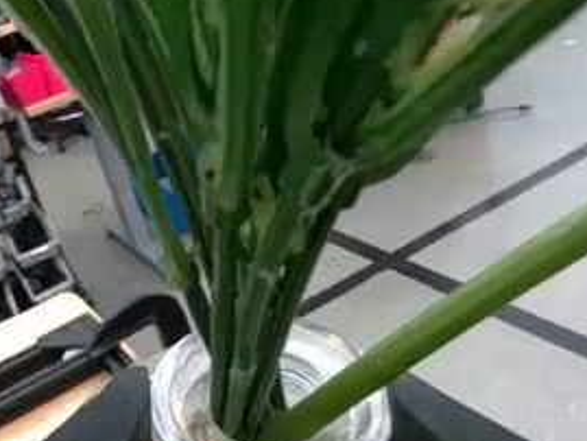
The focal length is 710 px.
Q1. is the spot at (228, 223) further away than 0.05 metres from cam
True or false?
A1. True.

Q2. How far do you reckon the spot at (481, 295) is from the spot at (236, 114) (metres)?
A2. 0.038 metres.

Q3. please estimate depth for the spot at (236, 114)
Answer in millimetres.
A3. 72 millimetres.

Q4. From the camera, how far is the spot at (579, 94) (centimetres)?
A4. 331.6 centimetres.

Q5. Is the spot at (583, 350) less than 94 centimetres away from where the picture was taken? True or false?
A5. False.

